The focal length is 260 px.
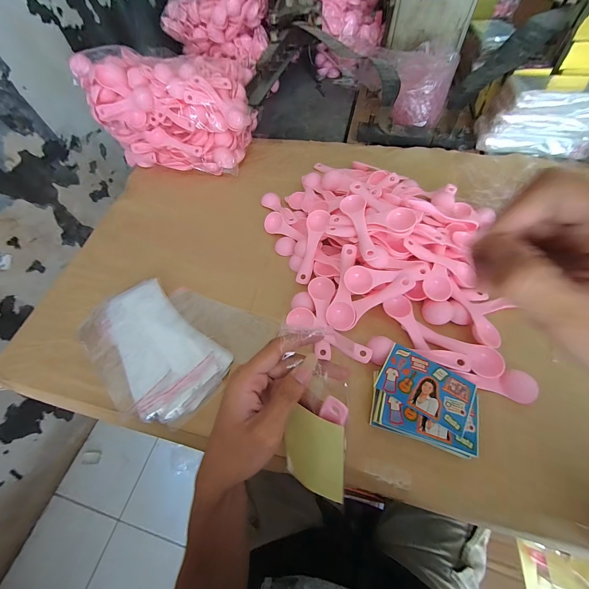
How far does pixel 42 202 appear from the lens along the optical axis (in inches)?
31.66

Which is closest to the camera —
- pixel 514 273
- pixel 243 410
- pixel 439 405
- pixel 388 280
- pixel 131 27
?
pixel 514 273

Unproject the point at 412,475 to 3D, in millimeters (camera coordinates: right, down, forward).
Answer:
(117, 179, 255)

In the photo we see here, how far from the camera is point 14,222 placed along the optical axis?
0.750 meters

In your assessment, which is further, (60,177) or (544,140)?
(60,177)

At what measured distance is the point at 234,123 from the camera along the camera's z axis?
1.573 ft

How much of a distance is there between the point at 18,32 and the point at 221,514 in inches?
48.99

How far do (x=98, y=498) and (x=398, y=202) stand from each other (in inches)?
57.68

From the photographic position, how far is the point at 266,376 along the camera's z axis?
21.4 centimetres

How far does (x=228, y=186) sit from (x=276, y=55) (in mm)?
396

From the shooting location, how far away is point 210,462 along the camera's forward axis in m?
0.210

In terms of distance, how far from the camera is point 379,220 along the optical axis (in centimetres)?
34.0

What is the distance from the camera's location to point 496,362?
29.1 centimetres

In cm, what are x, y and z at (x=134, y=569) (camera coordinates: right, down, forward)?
(-58.5, 100.3, 94.0)

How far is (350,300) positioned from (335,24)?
81.3 centimetres

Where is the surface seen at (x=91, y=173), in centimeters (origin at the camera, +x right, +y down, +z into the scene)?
(-73.0, -43.5, 92.8)

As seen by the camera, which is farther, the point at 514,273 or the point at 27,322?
the point at 27,322

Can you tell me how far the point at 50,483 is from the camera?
1.005 m

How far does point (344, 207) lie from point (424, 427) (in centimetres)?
28.1

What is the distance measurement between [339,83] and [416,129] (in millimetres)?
386

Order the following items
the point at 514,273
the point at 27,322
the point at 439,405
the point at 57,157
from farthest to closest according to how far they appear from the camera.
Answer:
the point at 57,157 → the point at 27,322 → the point at 439,405 → the point at 514,273

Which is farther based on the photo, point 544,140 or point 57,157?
point 57,157

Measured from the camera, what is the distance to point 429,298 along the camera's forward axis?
33.7cm
